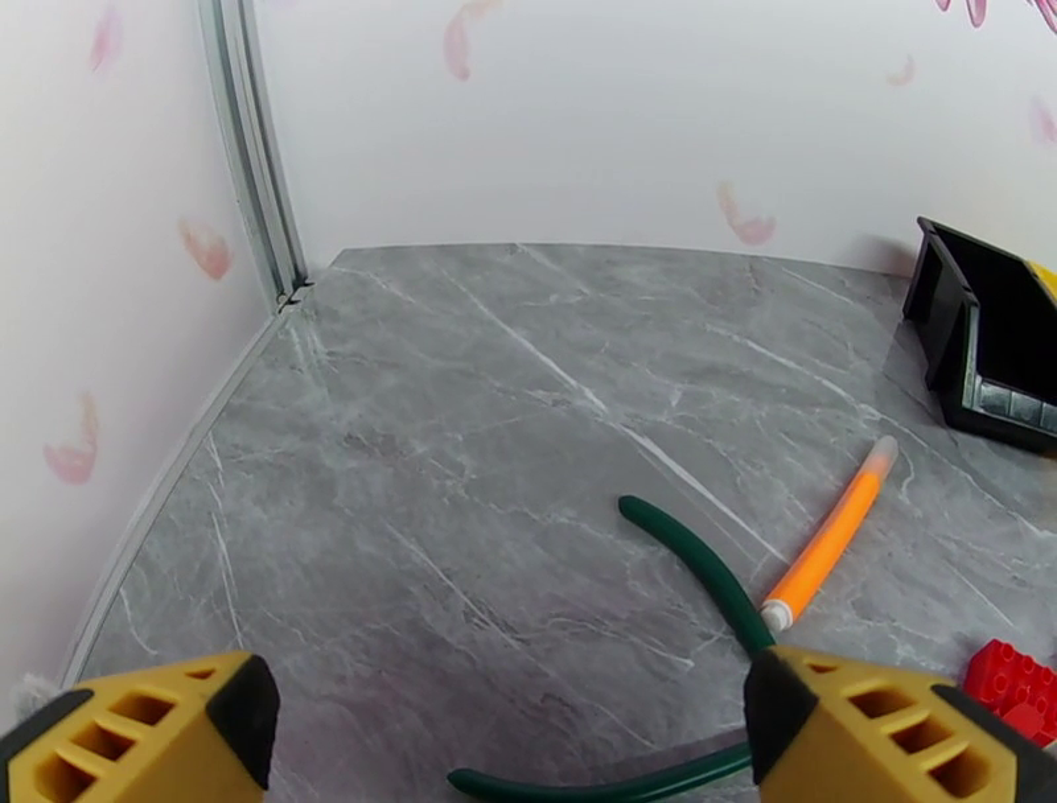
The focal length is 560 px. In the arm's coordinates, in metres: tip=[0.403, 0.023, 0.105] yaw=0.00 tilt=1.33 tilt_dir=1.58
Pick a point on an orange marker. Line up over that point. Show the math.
Orange marker: pixel (784, 606)
Going straight down, the gripper lands at: (535, 782)
Offset right in the image ≈ 0.097 m
Offset up in the image ≈ 0.053 m
Image right, in the arm's axes = (cos(yaw), sin(yaw)) = (cos(0.00), sin(0.00)) = (1.000, 0.000)
Image up, in the arm's axes = (-sin(yaw), cos(yaw)) = (0.000, 1.000)
Move = offset right * image right + offset up * image up = 0.097 * (1.000, 0.000) + 0.053 * (0.000, 1.000) = (0.097, 0.053) m
Goal = tip + move = (0.403, 0.023) + (0.097, 0.053) = (0.500, 0.076) m
Distance to move = sqrt(0.097^2 + 0.053^2) = 0.111 m
Lined up before moving (within 0.02 m)? 0.111 >= 0.02, so no
